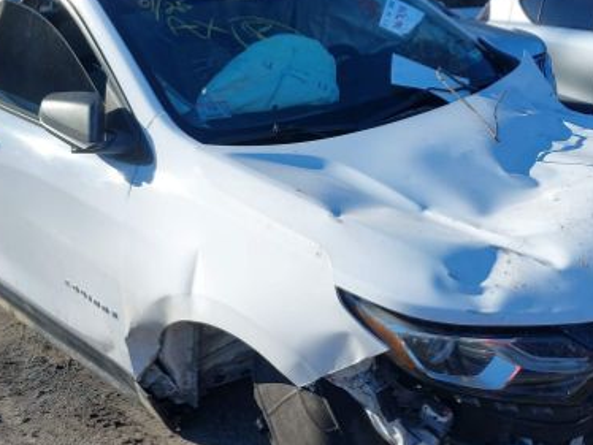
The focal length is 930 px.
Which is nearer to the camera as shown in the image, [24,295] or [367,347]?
[367,347]

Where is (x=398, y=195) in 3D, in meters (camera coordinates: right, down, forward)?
(0.32, -0.08, 2.88)

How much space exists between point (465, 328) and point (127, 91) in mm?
1497

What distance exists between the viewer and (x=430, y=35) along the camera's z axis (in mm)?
4064

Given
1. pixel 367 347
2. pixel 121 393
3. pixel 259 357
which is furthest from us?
pixel 121 393

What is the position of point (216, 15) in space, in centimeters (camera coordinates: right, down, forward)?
(-31, -79, 358)

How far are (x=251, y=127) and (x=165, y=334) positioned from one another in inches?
30.4

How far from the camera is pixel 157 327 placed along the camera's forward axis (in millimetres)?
3091

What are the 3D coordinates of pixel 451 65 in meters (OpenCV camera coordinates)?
(0.65, -0.66, 3.91)

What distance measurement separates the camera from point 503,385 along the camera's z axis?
243 cm

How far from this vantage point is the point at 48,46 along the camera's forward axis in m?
3.63

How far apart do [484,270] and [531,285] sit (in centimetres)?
14

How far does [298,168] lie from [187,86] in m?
0.59

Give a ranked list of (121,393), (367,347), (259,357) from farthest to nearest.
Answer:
(121,393)
(259,357)
(367,347)

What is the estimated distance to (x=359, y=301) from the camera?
8.25 ft

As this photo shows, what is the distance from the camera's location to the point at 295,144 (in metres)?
3.15

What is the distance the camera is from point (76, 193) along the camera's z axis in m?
3.34

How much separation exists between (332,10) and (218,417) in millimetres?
1752

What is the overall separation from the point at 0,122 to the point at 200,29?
3.07 feet

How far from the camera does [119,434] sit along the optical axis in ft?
12.2

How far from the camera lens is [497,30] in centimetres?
602

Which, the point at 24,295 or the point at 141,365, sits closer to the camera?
the point at 141,365

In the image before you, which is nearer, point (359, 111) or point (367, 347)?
point (367, 347)
